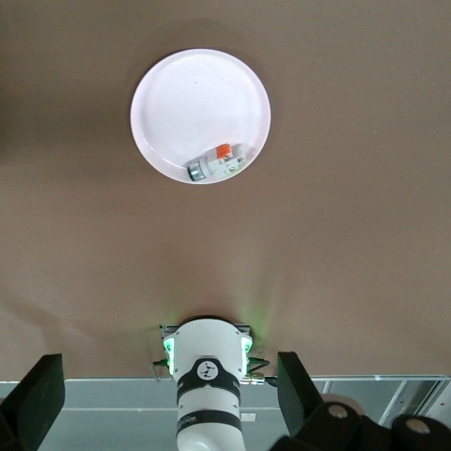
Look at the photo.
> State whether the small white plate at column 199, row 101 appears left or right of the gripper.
Right
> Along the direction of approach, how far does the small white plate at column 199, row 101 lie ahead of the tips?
33.7 cm
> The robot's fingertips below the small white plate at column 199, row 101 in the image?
Yes
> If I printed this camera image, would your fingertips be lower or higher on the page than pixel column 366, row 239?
Lower
